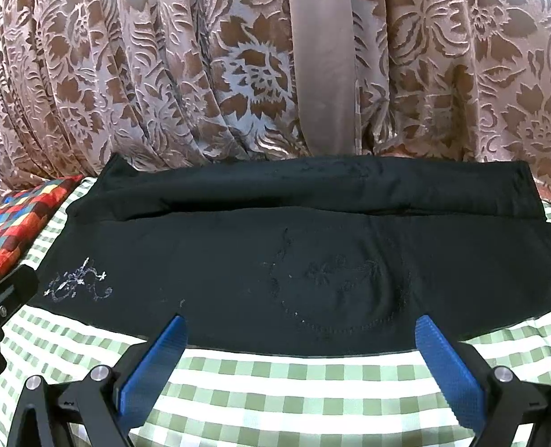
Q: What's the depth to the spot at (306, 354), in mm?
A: ~202 mm
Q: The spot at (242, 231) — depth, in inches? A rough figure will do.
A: ~13 in
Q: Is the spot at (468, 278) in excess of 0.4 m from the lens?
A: Nope
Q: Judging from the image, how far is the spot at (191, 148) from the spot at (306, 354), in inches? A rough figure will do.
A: ~17 in
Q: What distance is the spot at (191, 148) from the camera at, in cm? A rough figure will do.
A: ~49 cm
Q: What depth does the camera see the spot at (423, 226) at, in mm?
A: ~292 mm
